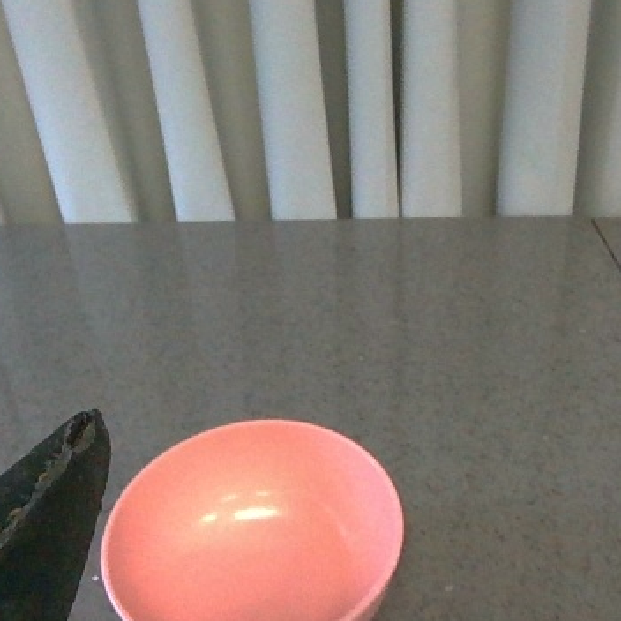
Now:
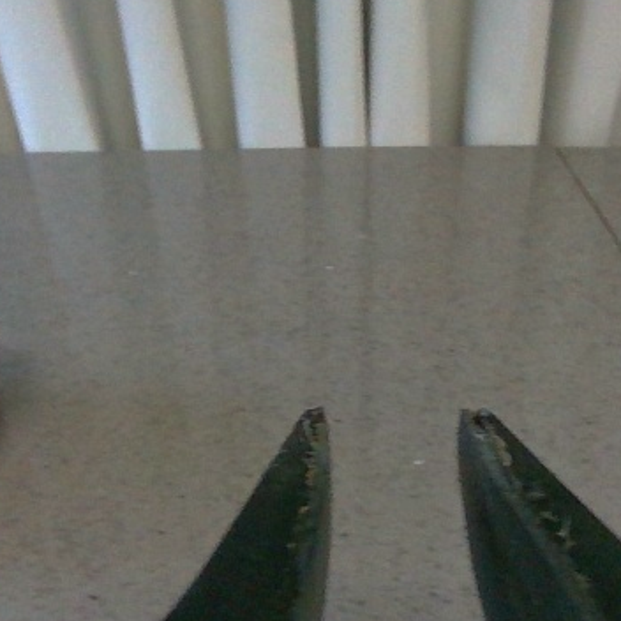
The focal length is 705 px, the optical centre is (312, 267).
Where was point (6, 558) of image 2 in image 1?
out of view
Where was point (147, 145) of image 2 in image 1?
[181, 217]
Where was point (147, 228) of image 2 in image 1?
[180, 310]
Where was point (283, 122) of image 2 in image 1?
[315, 194]
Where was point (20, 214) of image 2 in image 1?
[57, 293]
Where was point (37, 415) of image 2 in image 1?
hidden
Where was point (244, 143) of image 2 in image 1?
[276, 215]
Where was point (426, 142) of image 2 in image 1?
[458, 212]
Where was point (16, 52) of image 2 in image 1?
[55, 128]
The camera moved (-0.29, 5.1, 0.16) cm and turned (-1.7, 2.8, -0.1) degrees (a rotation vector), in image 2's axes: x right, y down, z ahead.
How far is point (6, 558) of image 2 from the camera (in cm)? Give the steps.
Same point in image 1: out of view, so can't triangulate
Estimated depth ≈ 31.0 cm
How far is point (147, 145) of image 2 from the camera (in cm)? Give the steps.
Same point in image 1: (181, 217)
Lens distortion: small
With the camera's turn undone = (181, 217) rotated by (1.7, -2.8, 0.1) degrees = (145, 195)
Parallax in y = 195 - 145 = 50 px
Pixels from centre = 195 - 267 = -72 px
Depth = (focal length × move down - pixels from centre × move ahead) / parallax = (705 × 5.1 - (-72) × 0.16) / 50 = (3595.5 - (-11.52)) / 50 = 3607.02 / 50 = 72.1 cm
